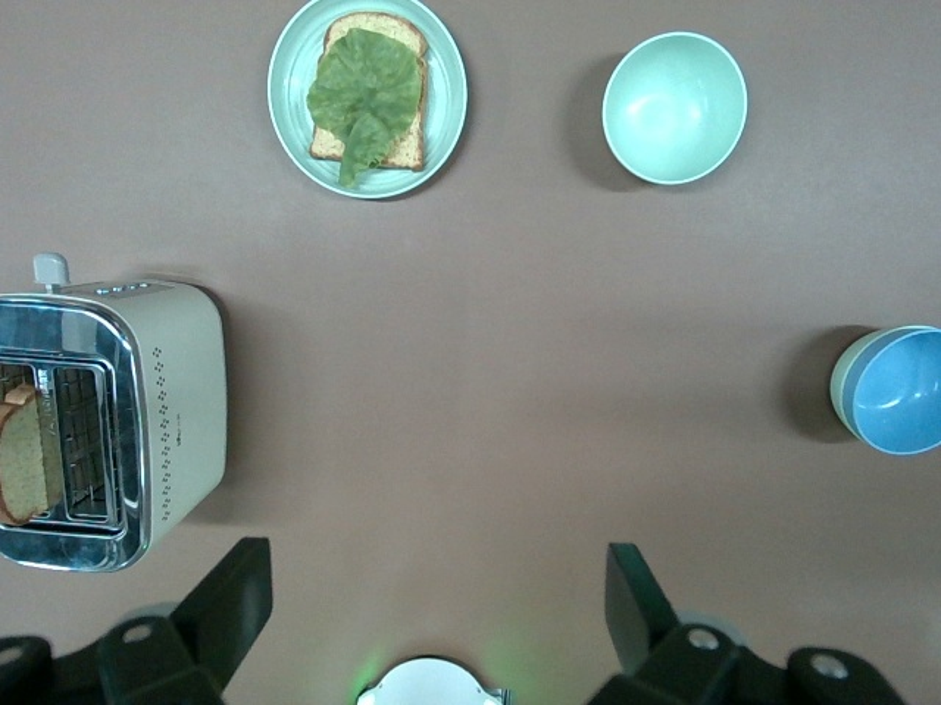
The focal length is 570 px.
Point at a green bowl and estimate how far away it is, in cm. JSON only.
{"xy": [838, 385], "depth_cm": 59.3}
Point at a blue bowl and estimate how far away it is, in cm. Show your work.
Location: (904, 394)
Endpoints: (885, 329), (885, 453)
Size in the image = 453 − 329 = 124 px
Actual size ≈ 13.0 cm
Distance = focal length × actual size / size in the image = 570 × 13.0 / 124 = 59.8 cm
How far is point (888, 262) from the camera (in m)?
0.607
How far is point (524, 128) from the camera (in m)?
0.589
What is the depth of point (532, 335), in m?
0.634
